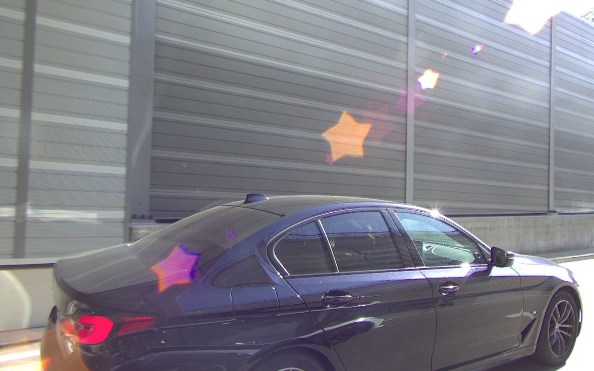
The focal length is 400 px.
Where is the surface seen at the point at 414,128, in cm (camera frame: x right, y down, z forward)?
(226, -105, 780)

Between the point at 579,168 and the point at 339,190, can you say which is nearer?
the point at 339,190

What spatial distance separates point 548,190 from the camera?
10.3 meters

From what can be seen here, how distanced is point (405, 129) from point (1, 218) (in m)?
6.44

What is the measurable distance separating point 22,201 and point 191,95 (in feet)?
8.02

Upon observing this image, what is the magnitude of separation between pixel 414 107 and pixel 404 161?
3.44ft

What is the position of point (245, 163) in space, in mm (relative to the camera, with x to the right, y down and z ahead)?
(-772, -310, 5892)

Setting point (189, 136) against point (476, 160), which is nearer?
point (189, 136)

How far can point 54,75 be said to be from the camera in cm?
431

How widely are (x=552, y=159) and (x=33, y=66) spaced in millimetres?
11353

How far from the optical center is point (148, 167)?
516 centimetres

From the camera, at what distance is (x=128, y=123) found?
473 cm

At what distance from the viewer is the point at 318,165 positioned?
662 cm

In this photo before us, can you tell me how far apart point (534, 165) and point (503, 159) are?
132 cm

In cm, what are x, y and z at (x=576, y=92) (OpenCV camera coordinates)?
(764, -243, 1130)

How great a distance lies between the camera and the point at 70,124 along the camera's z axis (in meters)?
4.39

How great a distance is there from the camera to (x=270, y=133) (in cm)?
614

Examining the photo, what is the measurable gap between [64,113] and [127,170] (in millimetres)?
898

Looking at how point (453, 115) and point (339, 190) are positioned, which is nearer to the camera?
point (339, 190)

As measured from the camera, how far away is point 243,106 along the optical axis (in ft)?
19.4

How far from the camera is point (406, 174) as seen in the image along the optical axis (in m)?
7.64

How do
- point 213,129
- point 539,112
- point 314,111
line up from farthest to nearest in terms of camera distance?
point 539,112
point 314,111
point 213,129

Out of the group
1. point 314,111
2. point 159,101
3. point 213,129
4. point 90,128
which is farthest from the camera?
point 314,111
